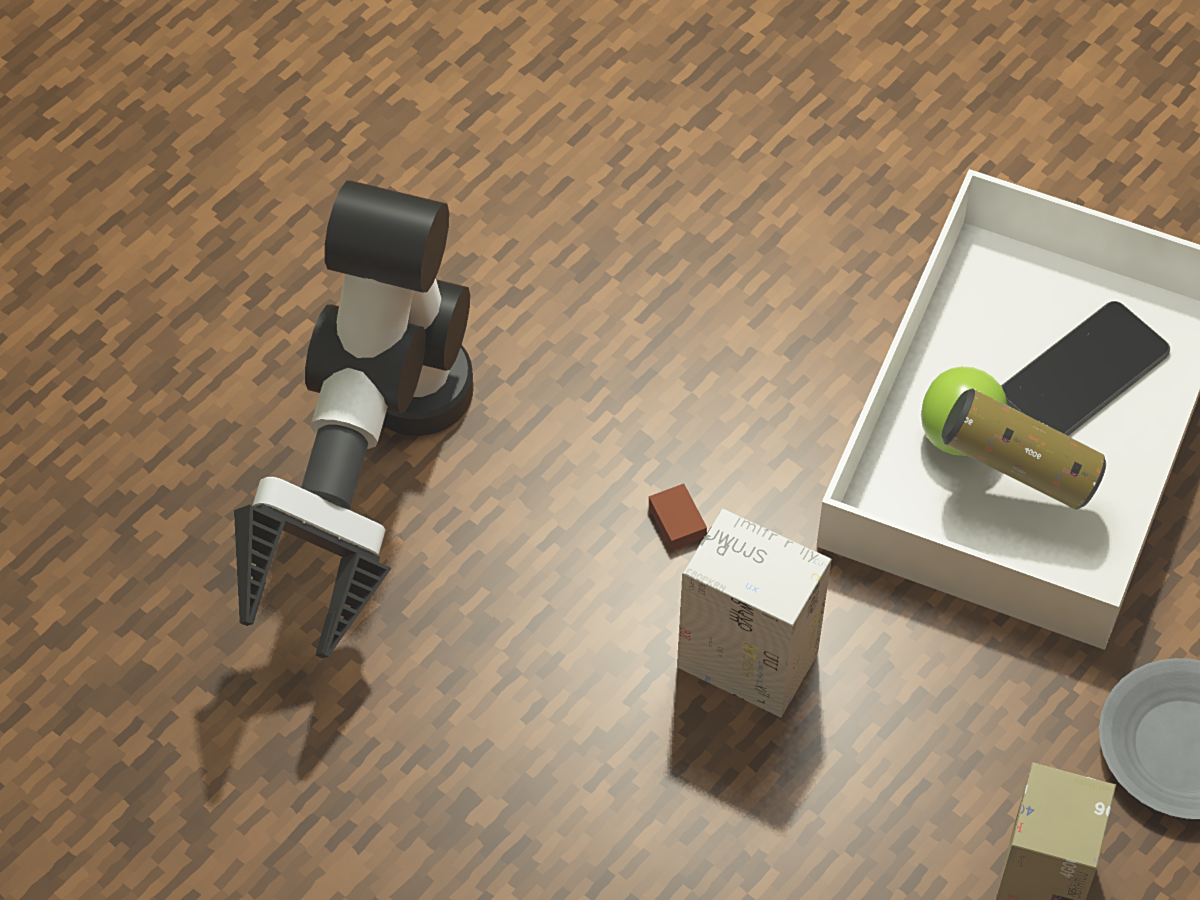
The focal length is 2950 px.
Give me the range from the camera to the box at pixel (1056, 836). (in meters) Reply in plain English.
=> It's 2.26 m away.
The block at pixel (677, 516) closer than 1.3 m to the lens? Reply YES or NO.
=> NO.
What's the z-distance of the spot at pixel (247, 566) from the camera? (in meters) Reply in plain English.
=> Roughly 2.35 m from the viewpoint.
